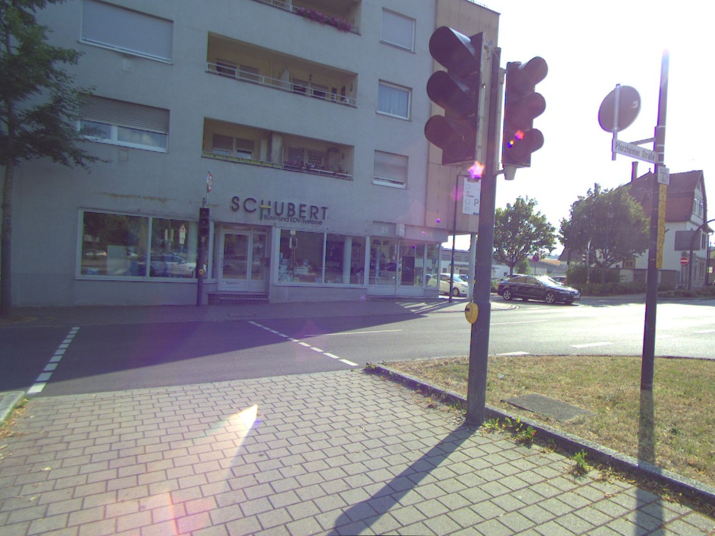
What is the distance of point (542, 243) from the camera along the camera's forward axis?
117 feet

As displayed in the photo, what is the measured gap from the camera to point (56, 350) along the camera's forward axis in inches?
300

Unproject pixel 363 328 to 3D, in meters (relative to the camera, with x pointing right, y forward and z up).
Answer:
(0.15, 10.70, -1.43)

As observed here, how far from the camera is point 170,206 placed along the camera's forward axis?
14.9 m

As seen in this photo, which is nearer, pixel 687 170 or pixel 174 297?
pixel 174 297

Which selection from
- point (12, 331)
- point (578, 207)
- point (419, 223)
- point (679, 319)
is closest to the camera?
point (12, 331)

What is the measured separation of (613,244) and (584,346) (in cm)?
3186

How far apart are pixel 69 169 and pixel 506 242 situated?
30.5 meters

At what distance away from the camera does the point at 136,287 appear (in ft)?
47.8

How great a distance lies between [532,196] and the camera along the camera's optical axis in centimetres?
3689

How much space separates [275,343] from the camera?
343 inches

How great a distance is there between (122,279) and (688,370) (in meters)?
14.8

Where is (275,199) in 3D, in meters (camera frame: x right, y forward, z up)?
(-2.97, 16.21, 2.37)

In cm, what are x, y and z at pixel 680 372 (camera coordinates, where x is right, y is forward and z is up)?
(461, 599, -144)

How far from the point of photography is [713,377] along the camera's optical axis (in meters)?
5.74

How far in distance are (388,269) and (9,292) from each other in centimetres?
1371

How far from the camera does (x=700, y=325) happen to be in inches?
498

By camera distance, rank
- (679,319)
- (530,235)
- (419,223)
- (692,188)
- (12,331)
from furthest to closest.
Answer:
(692,188)
(530,235)
(419,223)
(679,319)
(12,331)

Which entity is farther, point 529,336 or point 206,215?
point 206,215

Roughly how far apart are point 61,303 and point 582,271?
3740 cm

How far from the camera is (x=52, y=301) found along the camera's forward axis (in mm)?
13708

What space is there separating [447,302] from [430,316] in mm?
4710
